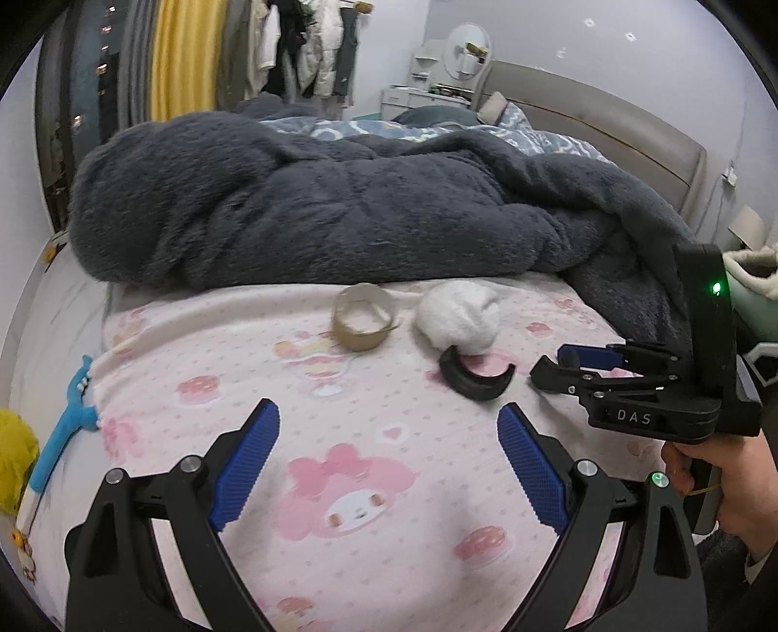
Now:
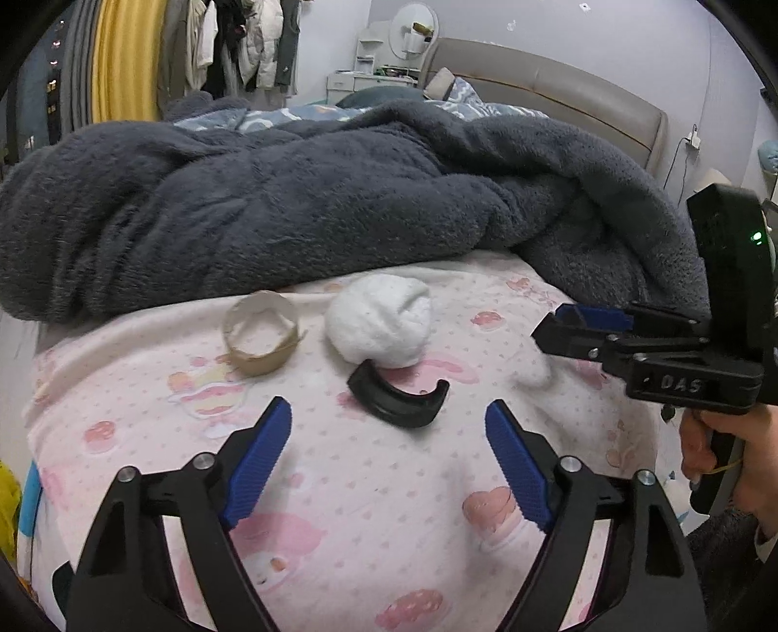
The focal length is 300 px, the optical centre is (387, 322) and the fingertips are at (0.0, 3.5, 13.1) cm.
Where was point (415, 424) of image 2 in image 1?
[486, 398]
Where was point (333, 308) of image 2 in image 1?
[425, 304]
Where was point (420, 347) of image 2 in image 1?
[492, 341]
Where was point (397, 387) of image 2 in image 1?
[471, 371]
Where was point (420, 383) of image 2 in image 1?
[489, 370]
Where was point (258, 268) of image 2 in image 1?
[359, 264]
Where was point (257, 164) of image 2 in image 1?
[353, 174]
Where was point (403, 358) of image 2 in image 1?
[480, 347]
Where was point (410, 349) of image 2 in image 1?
[486, 340]
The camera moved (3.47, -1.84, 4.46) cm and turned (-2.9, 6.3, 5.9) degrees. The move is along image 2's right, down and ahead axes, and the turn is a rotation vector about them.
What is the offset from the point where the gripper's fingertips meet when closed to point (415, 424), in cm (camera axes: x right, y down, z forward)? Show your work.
In image 1: (486, 398)
Lens distortion: small
Without the rotation = (486, 398) rotated by (2.9, -6.3, -5.9) degrees = (456, 372)
Disparity in y = 372 - 424 = -52 px
Pixels from centre = 372 - 322 = 50 px
Depth = (focal length · move down - pixels from centre · move ahead) / disparity = (300 · (-1.84) - 50 · 4.46) / (-52) = (-552 - 223) / (-52) = -775 / (-52) = 14.9 cm
Right of the camera ≈ 1.5 cm
Down from the camera ≈ 5.3 cm
Offset = (right, down, depth) - fingertips = (1.5, 5.3, 14.9) - (0.0, 3.5, 13.1) = (1.5, 1.8, 1.8) cm
Between the fingers? no
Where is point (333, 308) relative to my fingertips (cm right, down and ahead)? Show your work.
In image 1: (425, 304)
Lens distortion: small
Without the rotation = (425, 304) rotated by (2.9, -6.3, -5.9) degrees = (389, 287)
Disparity in x = 389 - 333 = 56 px
Pixels from centre = 389 - 387 = 2 px
Depth = (focal length · move right - pixels from centre · move ahead) / disparity = (300 · 3.47 - 2 · 4.46) / 56 = (1041 - 8.92) / 56 = 1032.08 / 56 = 18.4 cm
Right of the camera = (x - centre x) · depth / focal length = (333 - 387) · 18.4 / 300 = -3.3 cm
Down from the camera = (y - centre y) · depth / focal length = (308 - 322) · 18.4 / 300 = -0.9 cm
Offset = (right, down, depth) - fingertips = (-3.3, -0.9, 18.4) - (0.0, 3.5, 13.1) = (-3.3, -4.4, 5.3) cm
Between the fingers? no
